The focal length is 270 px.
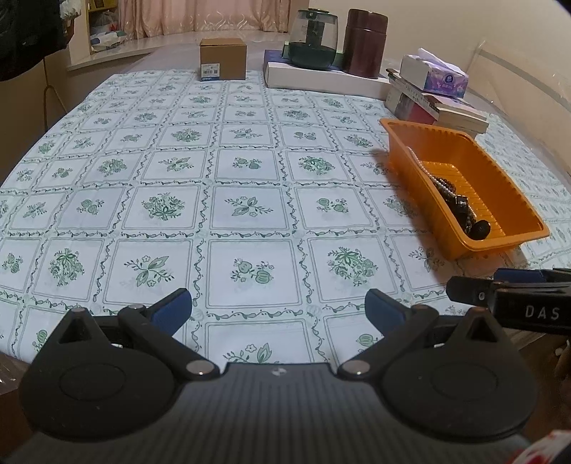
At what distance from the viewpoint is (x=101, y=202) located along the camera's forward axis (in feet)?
0.90

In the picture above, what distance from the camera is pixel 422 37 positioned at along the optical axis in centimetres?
116.0

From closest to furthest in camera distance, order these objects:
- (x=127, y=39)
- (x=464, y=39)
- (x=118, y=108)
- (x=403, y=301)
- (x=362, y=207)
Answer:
(x=403, y=301) < (x=362, y=207) < (x=118, y=108) < (x=464, y=39) < (x=127, y=39)

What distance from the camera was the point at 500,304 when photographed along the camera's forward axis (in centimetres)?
10.8

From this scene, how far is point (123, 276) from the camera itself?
216 mm

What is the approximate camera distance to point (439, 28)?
1098 mm

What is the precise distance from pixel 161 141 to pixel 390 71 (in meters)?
0.55

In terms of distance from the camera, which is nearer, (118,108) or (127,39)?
(118,108)

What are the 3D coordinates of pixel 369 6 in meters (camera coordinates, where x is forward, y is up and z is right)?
(1.044, 1.223, 0.504)

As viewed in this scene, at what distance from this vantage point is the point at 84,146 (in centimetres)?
35.7

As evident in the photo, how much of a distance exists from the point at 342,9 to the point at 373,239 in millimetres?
1453

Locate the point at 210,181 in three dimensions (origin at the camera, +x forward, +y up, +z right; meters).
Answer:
(0.321, 0.056, -0.085)

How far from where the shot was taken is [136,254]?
235 mm

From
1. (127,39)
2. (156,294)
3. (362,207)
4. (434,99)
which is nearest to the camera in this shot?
(156,294)

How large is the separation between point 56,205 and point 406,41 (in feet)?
5.87

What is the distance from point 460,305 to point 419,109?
425 millimetres

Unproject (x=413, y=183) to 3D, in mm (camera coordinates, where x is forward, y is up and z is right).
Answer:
(328, 58, 184)

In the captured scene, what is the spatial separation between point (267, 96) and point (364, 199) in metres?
0.36

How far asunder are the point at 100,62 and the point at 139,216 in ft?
5.12

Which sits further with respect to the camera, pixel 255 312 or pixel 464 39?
pixel 464 39

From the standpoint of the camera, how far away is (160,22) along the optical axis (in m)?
1.46

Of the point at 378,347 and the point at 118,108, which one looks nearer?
the point at 378,347

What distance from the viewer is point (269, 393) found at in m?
0.05
